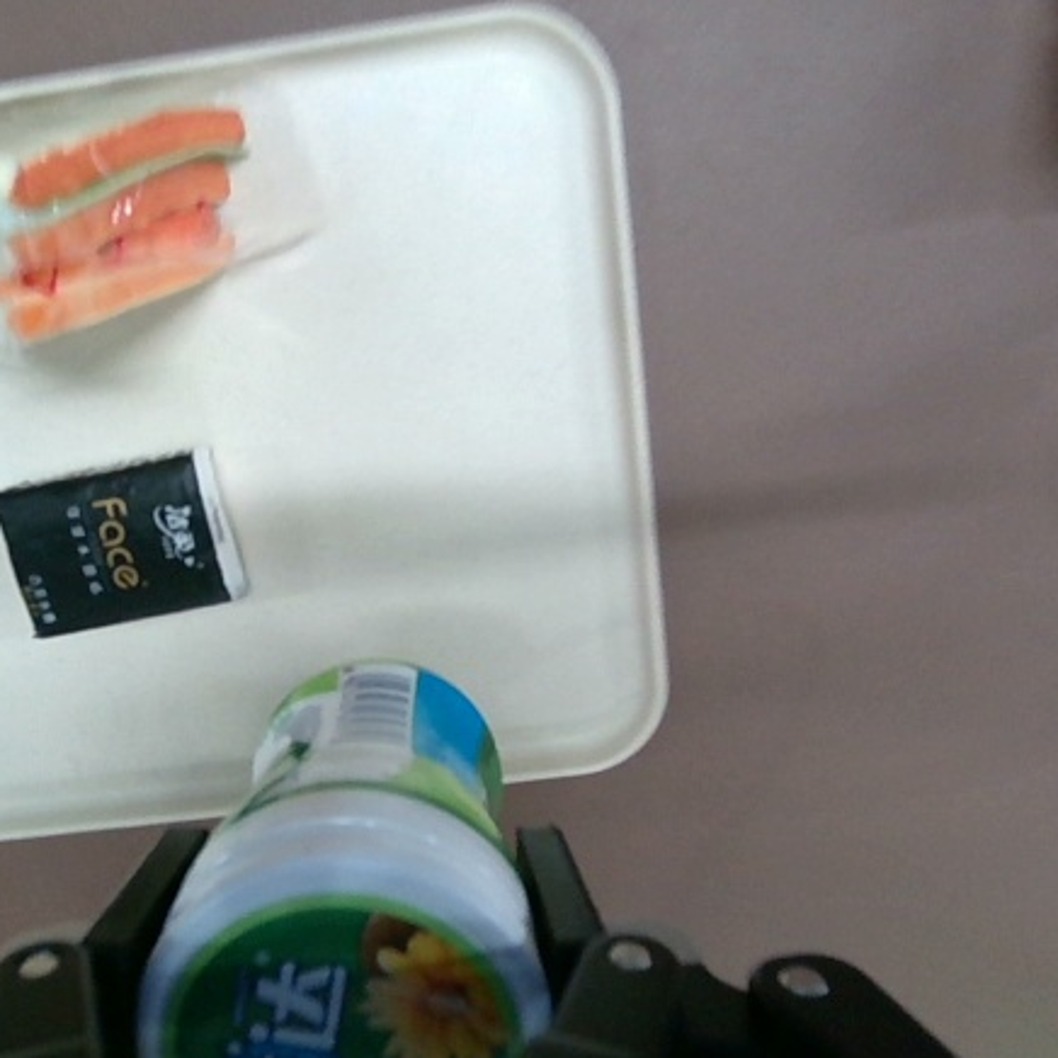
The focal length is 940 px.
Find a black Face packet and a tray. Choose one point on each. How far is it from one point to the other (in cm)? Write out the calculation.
Black Face packet: at (122, 544), depth ≈ 31.6 cm
Tray: at (408, 387), depth ≈ 33.0 cm
Offset across the image ≈ 11.1 cm
Depth offset = 33.0 − 31.6 = 1.4 cm
Straight-line distance = √(offset across the image² + depth offset²) = √(11.1² + 1.4²) = 11.2 cm
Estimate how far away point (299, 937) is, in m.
0.12
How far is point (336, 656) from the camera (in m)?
0.36
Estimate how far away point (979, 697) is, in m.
0.36
